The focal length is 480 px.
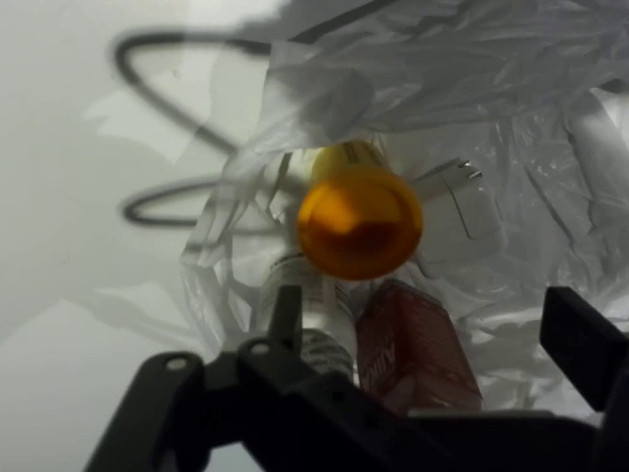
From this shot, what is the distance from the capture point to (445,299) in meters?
0.276

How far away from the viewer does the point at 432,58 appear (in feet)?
0.539

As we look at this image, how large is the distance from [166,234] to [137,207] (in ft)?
0.064

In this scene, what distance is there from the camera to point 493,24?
168 mm

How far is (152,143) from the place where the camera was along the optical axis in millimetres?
229

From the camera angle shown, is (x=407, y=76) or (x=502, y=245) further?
(x=502, y=245)

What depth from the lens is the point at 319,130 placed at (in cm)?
17.5

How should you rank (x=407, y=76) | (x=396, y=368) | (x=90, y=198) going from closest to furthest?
(x=407, y=76), (x=396, y=368), (x=90, y=198)

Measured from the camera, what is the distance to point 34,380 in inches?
12.11

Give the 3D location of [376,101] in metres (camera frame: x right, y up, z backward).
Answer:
(0.022, 0.047, -0.169)

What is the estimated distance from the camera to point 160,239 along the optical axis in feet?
0.841

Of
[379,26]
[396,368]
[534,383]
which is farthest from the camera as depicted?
[534,383]

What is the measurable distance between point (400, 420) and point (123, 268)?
215 mm

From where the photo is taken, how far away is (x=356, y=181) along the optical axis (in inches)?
7.15

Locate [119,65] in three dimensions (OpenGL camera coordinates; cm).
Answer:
(-8.3, 7.3, -21.1)

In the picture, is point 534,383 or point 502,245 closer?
point 502,245

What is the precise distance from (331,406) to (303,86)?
0.118 metres

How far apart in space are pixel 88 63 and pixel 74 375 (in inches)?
7.66

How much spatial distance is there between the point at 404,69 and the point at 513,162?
0.098 m

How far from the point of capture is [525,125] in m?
0.226

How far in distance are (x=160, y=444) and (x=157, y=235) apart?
0.594 feet

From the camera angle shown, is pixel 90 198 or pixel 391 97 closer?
pixel 391 97

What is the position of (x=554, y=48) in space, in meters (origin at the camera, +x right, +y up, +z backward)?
(0.084, 0.065, -0.165)
